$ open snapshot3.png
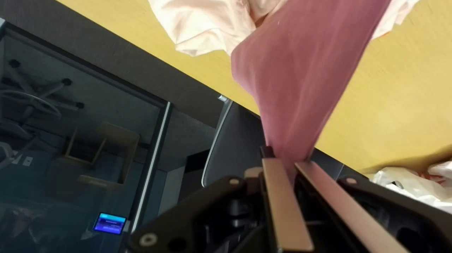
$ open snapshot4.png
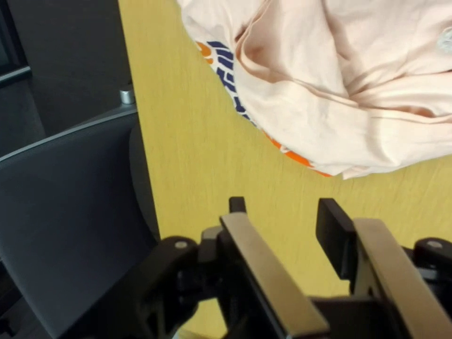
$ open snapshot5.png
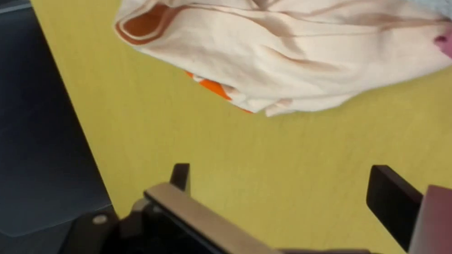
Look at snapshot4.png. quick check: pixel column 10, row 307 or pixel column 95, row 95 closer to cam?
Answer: I'd say pixel column 95, row 95.
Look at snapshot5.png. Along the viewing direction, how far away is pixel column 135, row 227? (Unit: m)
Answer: Maybe 0.11 metres.
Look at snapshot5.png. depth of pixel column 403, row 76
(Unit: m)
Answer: Depth: 0.23 metres.
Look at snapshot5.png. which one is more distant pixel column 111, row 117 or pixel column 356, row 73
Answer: Pixel column 111, row 117 is the more distant one.
